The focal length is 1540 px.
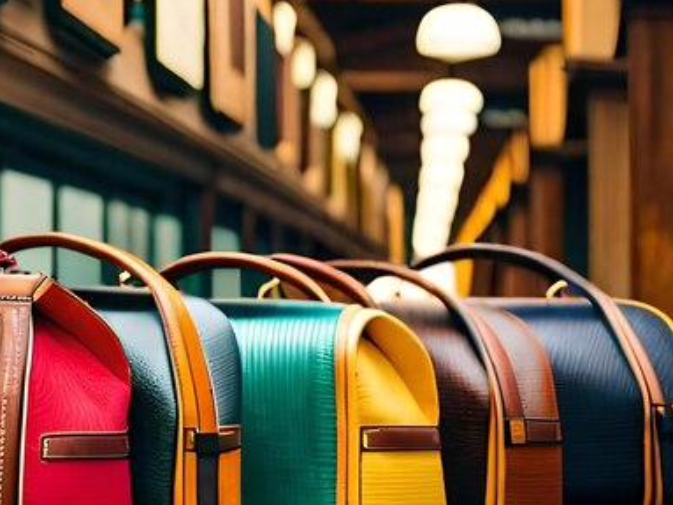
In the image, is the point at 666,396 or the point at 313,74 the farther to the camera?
the point at 313,74

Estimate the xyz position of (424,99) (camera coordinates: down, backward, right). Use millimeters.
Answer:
(-631, -6388, 362)

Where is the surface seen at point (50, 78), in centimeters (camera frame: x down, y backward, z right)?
(-31, -271, -51)

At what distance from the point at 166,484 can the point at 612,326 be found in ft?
2.50

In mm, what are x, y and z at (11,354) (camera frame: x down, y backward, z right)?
(93, -1391, -296)

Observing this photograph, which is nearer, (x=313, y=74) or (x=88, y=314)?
(x=88, y=314)

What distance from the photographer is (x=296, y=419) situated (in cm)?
170

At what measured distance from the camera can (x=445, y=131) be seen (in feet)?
23.1

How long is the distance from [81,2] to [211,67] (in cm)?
94

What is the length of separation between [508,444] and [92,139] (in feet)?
4.69

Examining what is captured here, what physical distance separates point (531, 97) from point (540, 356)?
5.03m

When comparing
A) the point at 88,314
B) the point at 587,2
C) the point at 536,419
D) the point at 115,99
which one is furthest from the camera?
the point at 587,2

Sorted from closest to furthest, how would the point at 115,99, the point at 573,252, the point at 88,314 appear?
the point at 88,314 < the point at 115,99 < the point at 573,252

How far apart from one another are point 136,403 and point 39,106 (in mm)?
1288

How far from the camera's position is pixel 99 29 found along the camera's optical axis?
2772mm

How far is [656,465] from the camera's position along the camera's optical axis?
203cm

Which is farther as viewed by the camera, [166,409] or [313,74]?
[313,74]

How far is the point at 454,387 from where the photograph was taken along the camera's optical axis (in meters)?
1.90

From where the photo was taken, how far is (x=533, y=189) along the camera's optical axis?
8669mm

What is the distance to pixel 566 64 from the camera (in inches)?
218

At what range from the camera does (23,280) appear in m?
1.44

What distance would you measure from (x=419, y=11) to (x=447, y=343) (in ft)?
11.4

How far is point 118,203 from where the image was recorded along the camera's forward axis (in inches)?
129
